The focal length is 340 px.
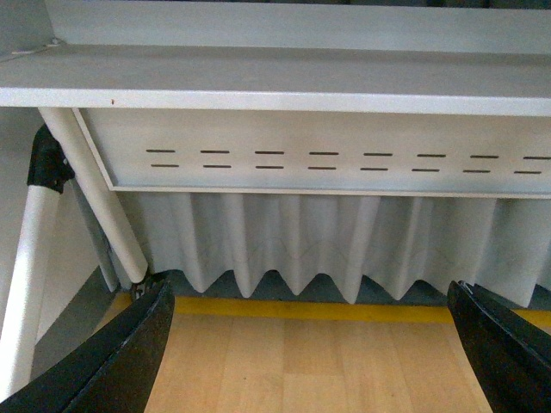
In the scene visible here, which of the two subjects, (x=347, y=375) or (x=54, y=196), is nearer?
(x=54, y=196)

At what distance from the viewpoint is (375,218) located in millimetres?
731

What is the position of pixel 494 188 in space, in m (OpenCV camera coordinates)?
(0.381, -0.041, 0.591)

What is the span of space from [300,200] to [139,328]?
0.584 m

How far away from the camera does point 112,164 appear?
0.564m

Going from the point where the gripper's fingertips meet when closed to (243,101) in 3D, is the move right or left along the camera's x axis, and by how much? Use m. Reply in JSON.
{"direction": "left", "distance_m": 0.044}

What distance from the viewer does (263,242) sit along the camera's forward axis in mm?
766

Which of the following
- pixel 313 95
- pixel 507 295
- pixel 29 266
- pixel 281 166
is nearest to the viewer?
pixel 313 95

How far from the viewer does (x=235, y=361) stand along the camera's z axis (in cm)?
69.5

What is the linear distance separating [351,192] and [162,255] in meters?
0.437

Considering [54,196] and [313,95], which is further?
[54,196]

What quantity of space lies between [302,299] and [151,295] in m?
0.766

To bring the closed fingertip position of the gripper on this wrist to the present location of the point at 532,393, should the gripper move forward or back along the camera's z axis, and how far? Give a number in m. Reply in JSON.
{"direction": "back", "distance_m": 0.031}

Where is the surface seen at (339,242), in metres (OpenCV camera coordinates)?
(0.136, 0.065, 0.725)

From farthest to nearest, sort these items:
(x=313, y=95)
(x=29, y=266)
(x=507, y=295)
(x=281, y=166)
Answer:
(x=507, y=295) → (x=281, y=166) → (x=29, y=266) → (x=313, y=95)

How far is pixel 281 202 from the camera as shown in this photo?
0.674 m

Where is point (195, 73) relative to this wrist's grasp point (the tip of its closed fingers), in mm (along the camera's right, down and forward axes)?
(-106, -191, 319)

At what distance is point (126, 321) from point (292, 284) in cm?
72.2

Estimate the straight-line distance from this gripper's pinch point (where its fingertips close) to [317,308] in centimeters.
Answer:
73.9

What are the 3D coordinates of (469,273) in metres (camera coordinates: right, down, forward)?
(0.395, 0.126, 0.694)

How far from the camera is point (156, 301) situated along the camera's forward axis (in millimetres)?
88

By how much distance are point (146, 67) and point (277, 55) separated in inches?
7.27

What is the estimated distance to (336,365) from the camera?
69.0cm

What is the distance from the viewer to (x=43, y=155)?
1.588 feet

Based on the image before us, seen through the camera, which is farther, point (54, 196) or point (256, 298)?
point (256, 298)

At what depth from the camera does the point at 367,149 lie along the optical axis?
0.542 meters

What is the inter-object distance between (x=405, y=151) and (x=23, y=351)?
60.4cm
